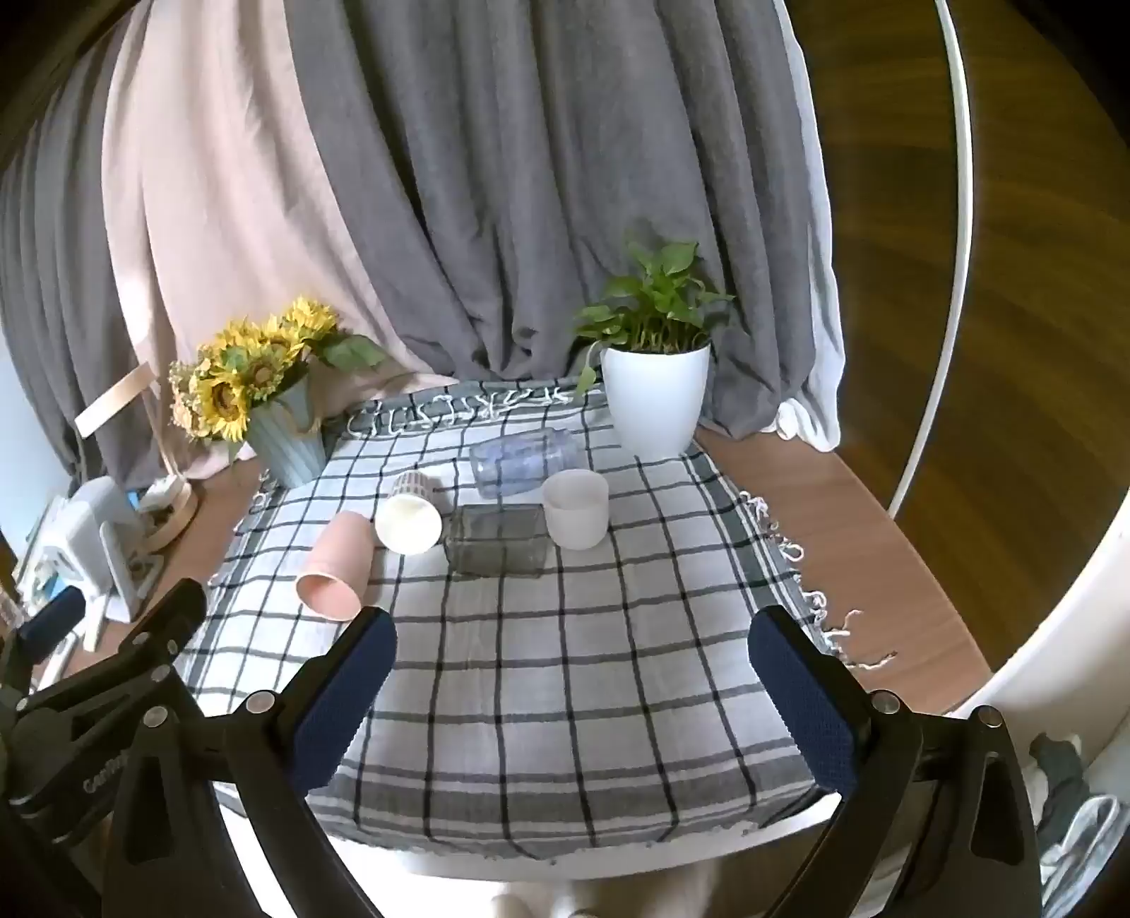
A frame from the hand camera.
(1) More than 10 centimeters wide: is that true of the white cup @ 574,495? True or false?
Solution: False.
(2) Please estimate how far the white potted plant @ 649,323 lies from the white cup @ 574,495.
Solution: 24 centimeters.
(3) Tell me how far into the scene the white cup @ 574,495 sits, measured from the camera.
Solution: 44 centimeters.
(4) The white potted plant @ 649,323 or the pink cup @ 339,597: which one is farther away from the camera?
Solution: The white potted plant.
